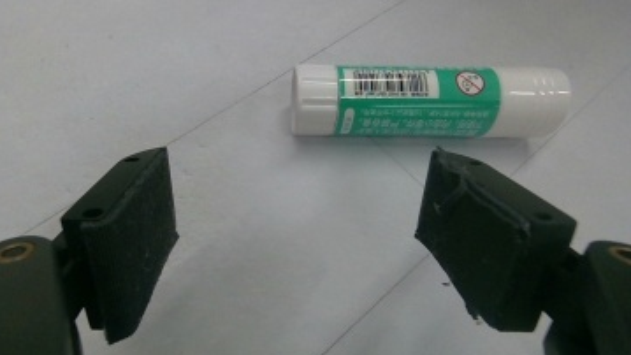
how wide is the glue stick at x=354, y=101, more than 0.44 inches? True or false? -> true
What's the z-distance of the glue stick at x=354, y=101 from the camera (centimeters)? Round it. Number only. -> 13
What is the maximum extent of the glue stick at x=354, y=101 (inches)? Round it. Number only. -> 4
